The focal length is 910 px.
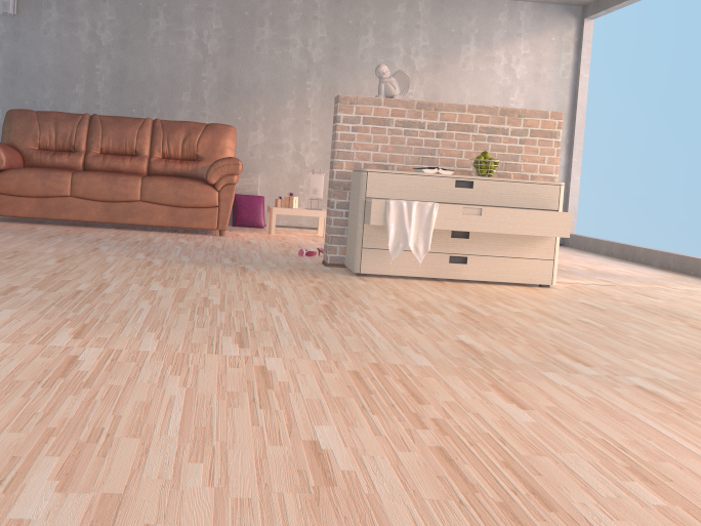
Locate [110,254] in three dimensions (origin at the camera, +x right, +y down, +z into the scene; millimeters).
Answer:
(-1425, -48, 5316)

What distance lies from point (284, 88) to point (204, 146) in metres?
1.43

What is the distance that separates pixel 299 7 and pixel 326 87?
840mm

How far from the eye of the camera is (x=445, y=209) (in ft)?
16.4

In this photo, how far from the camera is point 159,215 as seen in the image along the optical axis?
7.31 metres

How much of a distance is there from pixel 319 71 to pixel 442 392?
7.01 meters

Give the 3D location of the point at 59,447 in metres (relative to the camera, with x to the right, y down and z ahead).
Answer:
(-0.56, 0.36, 1.74)

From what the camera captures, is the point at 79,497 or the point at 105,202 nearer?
the point at 79,497

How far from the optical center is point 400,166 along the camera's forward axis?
5.61m

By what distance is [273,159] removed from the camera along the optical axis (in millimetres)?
9118

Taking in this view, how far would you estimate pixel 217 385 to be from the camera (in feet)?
7.71

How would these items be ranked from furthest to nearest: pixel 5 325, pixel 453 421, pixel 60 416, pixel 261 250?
pixel 261 250 → pixel 5 325 → pixel 453 421 → pixel 60 416

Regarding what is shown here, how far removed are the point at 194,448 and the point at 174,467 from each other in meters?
0.12

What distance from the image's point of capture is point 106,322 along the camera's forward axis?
310cm

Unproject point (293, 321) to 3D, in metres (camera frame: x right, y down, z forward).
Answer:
(-0.22, 0.22, 3.45)

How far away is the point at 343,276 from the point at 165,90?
455 centimetres

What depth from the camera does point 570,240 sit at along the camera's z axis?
9409 millimetres

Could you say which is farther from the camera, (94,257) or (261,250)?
(261,250)

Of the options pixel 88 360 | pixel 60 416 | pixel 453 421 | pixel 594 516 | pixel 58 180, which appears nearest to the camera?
pixel 594 516

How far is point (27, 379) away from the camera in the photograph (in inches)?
87.8

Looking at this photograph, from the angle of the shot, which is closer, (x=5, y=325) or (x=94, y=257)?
(x=5, y=325)

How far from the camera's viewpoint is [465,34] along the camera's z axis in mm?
9257

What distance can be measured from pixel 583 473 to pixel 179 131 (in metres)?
6.62
